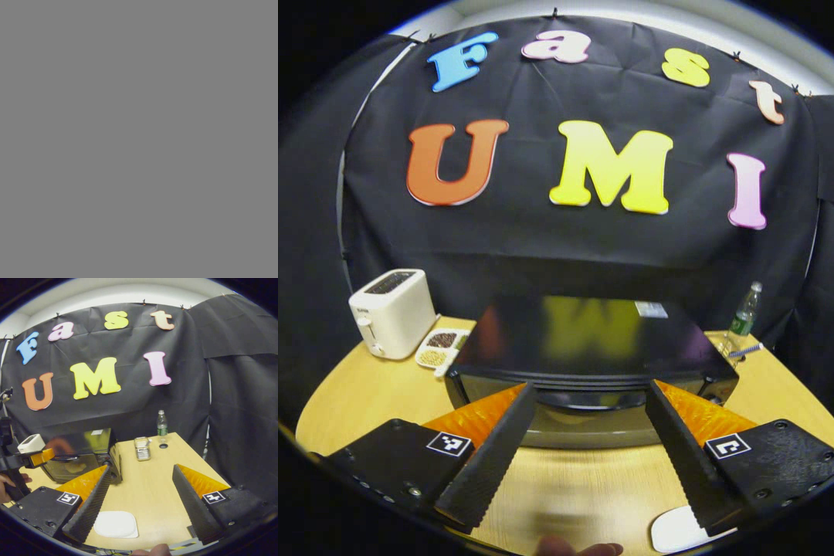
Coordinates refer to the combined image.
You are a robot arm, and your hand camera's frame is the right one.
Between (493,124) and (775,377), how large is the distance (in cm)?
101.8

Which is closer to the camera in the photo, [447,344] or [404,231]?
[447,344]

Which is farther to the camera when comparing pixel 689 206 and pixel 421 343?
pixel 689 206

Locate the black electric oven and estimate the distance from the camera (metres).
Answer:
(585, 340), 0.276 metres

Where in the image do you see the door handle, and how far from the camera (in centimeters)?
(589,399), 19.8 centimeters

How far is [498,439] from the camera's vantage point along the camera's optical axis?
85mm

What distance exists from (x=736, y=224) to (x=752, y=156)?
28.4cm

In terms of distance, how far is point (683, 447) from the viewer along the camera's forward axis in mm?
68

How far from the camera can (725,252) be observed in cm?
64.0

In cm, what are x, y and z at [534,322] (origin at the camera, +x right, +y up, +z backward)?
(-2.9, -6.4, -31.0)

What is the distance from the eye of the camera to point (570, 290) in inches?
27.04

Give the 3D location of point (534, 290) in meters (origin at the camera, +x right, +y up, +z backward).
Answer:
(-0.062, -0.040, -0.683)

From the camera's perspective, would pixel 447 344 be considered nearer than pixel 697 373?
No

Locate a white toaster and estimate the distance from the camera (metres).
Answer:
[390, 311], 0.386 metres

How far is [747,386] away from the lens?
35.3 cm

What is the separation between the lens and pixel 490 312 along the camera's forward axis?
0.330 m

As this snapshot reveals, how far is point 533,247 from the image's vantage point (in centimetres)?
65.2

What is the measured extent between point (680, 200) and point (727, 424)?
696 mm

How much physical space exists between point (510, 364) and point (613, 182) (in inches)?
22.92

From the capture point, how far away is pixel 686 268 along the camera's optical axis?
0.665 metres
